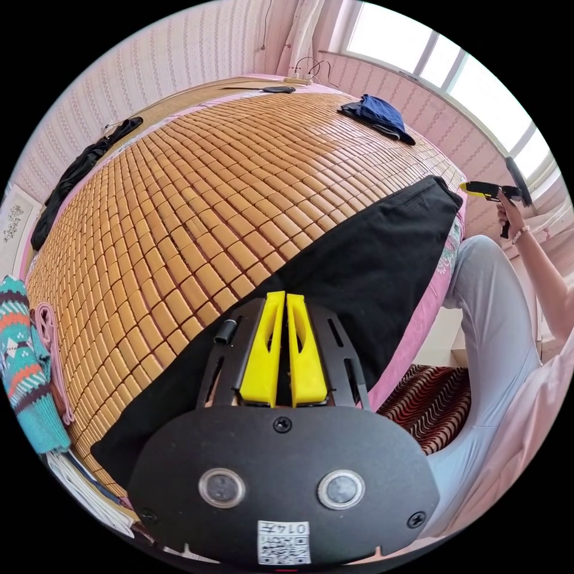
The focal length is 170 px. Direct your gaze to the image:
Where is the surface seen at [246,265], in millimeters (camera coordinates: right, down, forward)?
(-56, -35, 215)

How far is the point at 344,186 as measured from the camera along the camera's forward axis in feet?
0.928

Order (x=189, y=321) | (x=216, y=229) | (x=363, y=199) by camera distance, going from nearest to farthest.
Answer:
(x=189, y=321) → (x=216, y=229) → (x=363, y=199)

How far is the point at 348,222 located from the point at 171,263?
0.901ft

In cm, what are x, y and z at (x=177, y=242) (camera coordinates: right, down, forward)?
(-16.8, -7.6, 21.5)

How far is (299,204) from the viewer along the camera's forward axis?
25.8 cm

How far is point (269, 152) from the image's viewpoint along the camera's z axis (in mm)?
301

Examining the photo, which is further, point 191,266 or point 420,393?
point 420,393

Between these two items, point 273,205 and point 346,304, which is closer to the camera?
point 346,304

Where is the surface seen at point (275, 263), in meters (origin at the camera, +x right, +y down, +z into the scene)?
(-0.018, -0.039, 0.222)

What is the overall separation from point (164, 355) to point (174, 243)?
0.162m

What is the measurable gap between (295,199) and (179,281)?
223mm

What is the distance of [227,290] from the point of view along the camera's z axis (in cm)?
20.3

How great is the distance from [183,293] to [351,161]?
1.445ft

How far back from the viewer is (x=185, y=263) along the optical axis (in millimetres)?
207

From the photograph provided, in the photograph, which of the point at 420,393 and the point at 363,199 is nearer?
the point at 363,199

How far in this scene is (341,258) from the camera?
218 millimetres

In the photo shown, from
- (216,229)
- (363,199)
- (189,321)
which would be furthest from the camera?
(363,199)

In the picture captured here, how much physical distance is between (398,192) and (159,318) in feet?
1.685

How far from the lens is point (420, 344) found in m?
0.232

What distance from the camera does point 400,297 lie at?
0.699ft

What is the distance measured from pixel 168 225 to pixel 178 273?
0.098 metres

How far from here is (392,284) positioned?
0.215 meters
